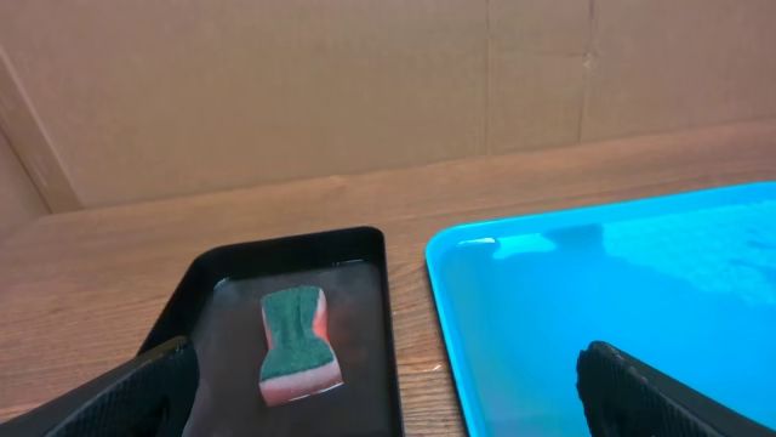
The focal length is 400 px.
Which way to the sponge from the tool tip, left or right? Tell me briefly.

The answer is left.

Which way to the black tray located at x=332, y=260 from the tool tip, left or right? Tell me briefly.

The answer is left.

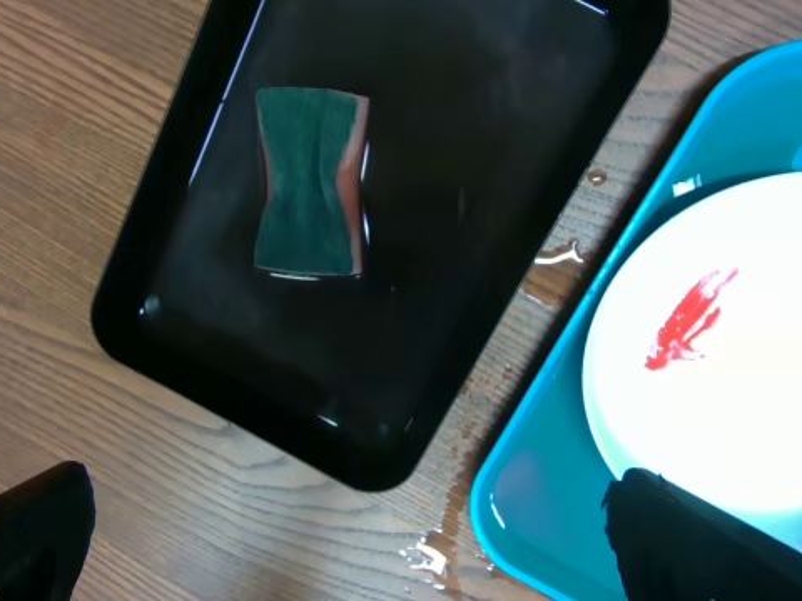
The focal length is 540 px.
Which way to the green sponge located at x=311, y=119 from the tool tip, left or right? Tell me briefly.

The answer is left.

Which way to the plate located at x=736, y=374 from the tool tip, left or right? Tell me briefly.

The answer is right.

